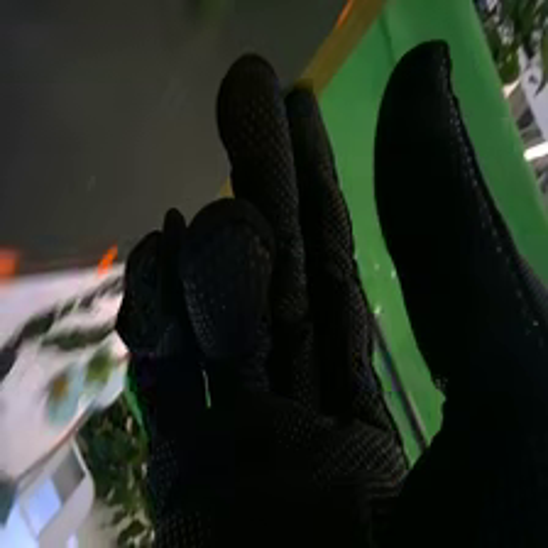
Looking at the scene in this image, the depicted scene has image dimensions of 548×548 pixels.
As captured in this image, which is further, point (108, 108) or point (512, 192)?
point (512, 192)

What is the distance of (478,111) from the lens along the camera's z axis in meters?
1.213

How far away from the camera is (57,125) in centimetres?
13.3

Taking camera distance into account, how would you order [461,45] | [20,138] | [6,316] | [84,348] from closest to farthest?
[20,138], [6,316], [84,348], [461,45]

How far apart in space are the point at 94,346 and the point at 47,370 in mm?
53

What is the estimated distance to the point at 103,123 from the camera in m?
0.154

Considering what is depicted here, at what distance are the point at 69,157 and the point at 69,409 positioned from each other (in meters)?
0.221

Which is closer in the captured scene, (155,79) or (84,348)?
(155,79)

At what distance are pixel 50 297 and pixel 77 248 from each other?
0.034m

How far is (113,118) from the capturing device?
157 millimetres

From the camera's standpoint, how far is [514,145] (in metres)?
1.204

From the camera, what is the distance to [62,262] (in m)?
0.192

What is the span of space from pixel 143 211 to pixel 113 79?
10.3cm

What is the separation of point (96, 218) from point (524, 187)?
5.247ft

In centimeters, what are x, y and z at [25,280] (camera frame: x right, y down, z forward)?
(-16.0, 0.3, 17.5)

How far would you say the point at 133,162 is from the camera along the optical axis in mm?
192

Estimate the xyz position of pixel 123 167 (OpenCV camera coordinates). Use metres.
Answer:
(-0.104, -0.040, 0.187)

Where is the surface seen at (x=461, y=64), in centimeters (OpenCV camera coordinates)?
(81.8, -51.7, 121.3)

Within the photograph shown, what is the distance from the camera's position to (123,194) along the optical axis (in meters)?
0.204

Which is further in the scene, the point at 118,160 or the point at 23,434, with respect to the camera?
the point at 23,434

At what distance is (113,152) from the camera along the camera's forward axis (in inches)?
6.78

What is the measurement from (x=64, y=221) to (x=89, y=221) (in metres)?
0.018

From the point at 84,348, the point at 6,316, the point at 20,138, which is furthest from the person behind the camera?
the point at 84,348
